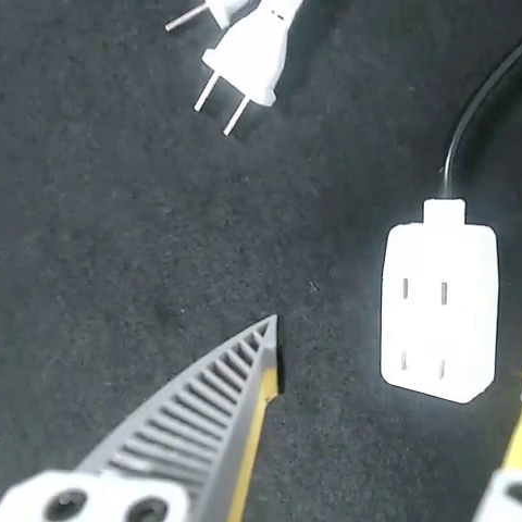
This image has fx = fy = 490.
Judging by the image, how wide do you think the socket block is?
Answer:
~3.3cm
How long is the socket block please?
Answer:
~5.8cm
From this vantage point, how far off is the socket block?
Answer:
~14.3cm
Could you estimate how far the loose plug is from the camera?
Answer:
~15.0cm
